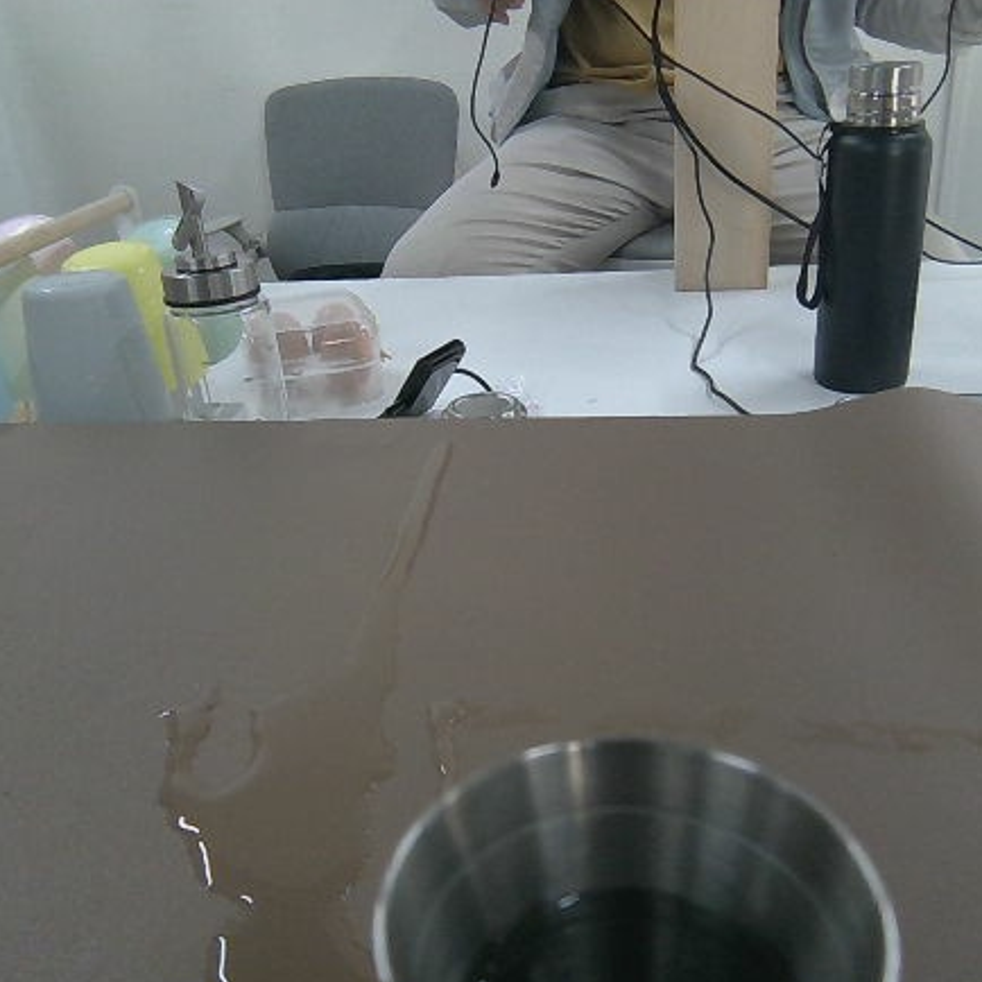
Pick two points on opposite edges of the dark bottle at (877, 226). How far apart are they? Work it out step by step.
Real size ≈ 6.9 cm
Edges: (823, 222), (922, 230)
Size in pixels = √((922 - 823)² + (230 - 222)²) = 99 px
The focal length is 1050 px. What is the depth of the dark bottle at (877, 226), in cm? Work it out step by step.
Distance = focal length × real size / size in pixels = 1050 × 6.9 / 99 = 73.2 cm
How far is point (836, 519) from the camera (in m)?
0.405
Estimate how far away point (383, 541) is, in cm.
41.3
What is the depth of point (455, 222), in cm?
126.5
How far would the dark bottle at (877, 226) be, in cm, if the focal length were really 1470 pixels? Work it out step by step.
Distance = focal length × real size / size in pixels = 1470 × 6.9 / 99 = 102.5 cm
